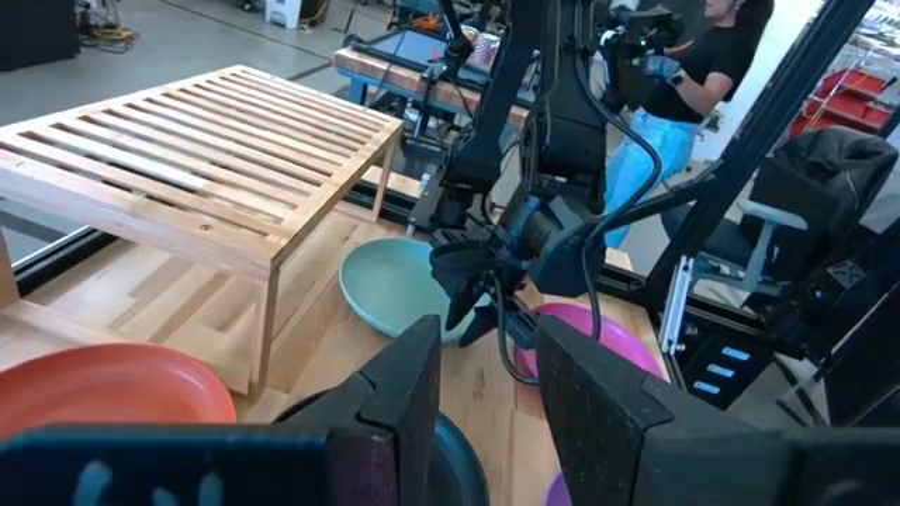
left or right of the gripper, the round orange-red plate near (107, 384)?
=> left
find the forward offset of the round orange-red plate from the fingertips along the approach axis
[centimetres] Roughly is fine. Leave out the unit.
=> 22
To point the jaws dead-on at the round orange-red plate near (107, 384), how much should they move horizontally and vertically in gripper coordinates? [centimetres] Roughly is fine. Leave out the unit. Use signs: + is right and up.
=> (-30, -18)
